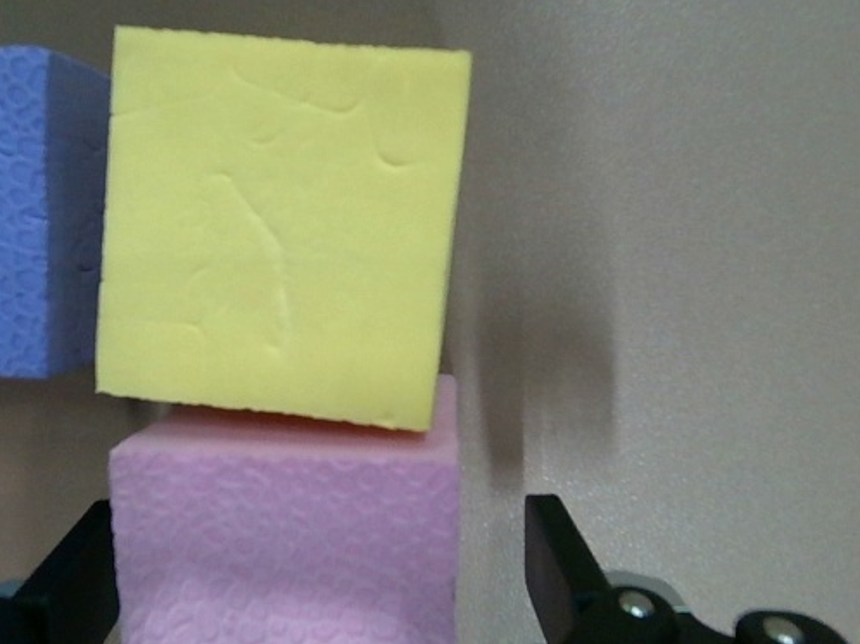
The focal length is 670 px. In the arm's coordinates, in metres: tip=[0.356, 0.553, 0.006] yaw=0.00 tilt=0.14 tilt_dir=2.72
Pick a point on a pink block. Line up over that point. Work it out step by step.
Pink block: pixel (282, 544)
Where the gripper would land: (329, 505)
Error right in the image ~ 0.002 m
Error up in the image ~ 0.015 m (measured parallel to the ground, though from here the point appears below the landing spot)
Image right, in the arm's axes = (cos(yaw), sin(yaw)) = (cos(0.00), sin(0.00)) = (1.000, 0.000)
Image up, in the arm's axes = (-sin(yaw), cos(yaw)) = (0.000, 1.000)
Move = error right * image right + error up * image up = 0.002 * (1.000, 0.000) + 0.015 * (0.000, 1.000) = (0.002, 0.015) m
Goal = tip + move = (0.356, 0.553) + (0.002, 0.015) = (0.358, 0.568) m
Length of the move = sqrt(0.002**2 + 0.015**2) = 0.015 m
Lined up before moving (within 0.02 m)? 0.015 < 0.02, so yes
